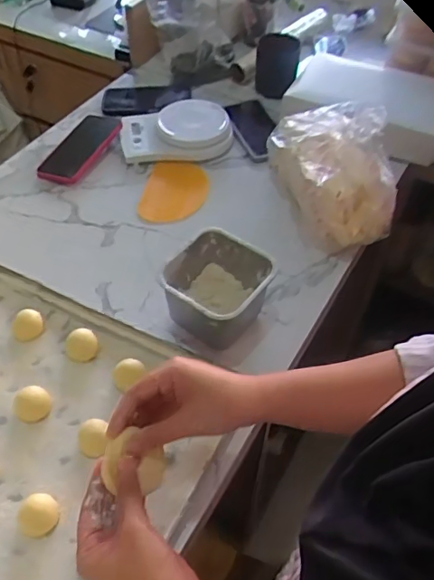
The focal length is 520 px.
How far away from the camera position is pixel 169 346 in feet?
2.108

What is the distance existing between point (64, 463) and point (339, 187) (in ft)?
1.563

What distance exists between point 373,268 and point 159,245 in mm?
549

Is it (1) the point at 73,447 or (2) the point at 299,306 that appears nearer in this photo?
(1) the point at 73,447

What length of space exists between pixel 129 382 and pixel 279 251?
0.964ft

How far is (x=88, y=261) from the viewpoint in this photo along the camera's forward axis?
2.415 feet

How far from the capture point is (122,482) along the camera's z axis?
40.9 cm

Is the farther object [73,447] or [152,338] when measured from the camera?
[152,338]

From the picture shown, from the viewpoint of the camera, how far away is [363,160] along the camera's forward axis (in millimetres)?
700

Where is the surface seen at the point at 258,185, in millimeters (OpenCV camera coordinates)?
(65, -164, 831)

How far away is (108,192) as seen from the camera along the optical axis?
83.5 cm

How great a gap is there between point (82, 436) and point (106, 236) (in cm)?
32.0

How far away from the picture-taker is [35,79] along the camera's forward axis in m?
1.246

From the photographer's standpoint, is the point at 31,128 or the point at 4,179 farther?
the point at 31,128

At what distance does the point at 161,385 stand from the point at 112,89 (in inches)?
28.89

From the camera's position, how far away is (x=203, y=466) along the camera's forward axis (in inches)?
21.94

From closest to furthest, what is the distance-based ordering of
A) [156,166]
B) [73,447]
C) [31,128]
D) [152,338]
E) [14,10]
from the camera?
[73,447] → [152,338] → [156,166] → [14,10] → [31,128]

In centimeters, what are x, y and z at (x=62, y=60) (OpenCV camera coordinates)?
(-34.1, -50.8, 115.9)

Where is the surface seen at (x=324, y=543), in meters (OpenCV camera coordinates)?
(0.057, 0.134, 0.276)

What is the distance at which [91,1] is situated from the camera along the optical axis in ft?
3.965

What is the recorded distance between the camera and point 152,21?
966 mm

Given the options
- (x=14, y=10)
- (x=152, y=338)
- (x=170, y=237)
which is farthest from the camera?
(x=14, y=10)

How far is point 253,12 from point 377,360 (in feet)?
2.611
